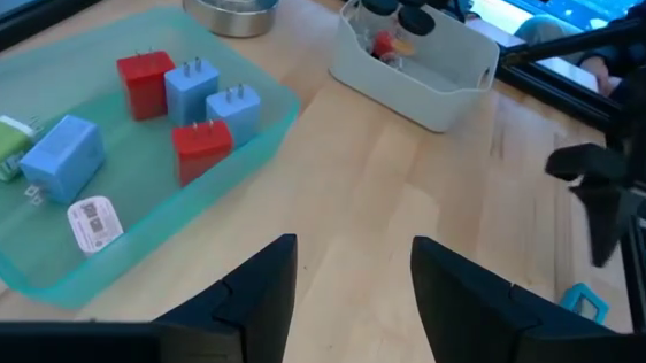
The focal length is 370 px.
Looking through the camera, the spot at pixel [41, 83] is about 33 cm away.
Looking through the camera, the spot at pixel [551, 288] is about 39 cm away.
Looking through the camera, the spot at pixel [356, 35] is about 47 cm away.
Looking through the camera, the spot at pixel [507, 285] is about 7 cm away.
